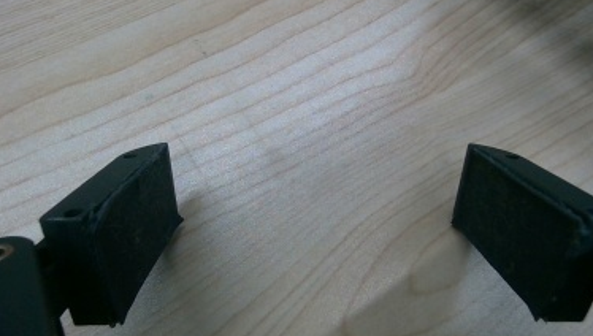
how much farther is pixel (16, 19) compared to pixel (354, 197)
2.4 cm
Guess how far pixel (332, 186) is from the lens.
13.4 cm
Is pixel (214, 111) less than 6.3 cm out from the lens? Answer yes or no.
No
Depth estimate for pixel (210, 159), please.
13.7 cm
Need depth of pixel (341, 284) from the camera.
12.0 cm
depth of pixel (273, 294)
11.9 cm
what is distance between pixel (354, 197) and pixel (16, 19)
17.0 cm
